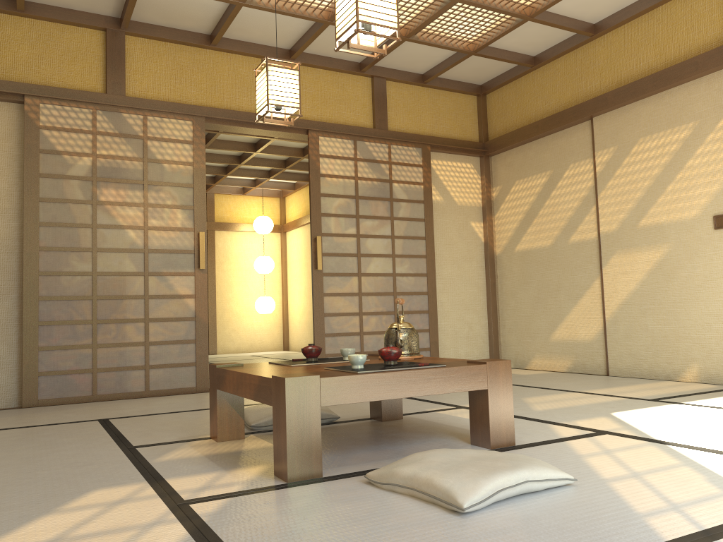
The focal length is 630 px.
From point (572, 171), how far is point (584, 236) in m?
0.61

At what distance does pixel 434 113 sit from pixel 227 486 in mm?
5104

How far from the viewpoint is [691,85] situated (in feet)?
15.3

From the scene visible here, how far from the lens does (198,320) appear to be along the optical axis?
16.5 feet

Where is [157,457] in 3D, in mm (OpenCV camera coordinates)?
(-838, 768, 2574)

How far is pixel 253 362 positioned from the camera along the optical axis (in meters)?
8.53

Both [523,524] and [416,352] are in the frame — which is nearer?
[523,524]

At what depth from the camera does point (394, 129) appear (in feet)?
20.4

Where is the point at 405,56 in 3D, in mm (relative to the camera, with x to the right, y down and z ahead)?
(415, -2021, 5887)

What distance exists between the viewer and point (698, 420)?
9.87 ft

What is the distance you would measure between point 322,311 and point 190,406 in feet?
5.52

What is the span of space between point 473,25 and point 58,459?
4.44m

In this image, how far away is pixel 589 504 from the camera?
1.76 m

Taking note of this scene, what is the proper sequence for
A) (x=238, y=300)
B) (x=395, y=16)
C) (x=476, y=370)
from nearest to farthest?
(x=476, y=370), (x=395, y=16), (x=238, y=300)

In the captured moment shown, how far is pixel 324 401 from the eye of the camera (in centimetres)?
218

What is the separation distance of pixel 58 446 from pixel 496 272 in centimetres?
470

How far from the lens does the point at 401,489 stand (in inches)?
75.7

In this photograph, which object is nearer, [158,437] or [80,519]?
[80,519]

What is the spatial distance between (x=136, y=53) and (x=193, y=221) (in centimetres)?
144

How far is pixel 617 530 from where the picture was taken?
5.06 feet

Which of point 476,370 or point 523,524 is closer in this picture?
point 523,524

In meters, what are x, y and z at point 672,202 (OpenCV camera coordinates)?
(2.38, -0.53, 4.78)

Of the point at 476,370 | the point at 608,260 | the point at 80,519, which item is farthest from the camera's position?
the point at 608,260
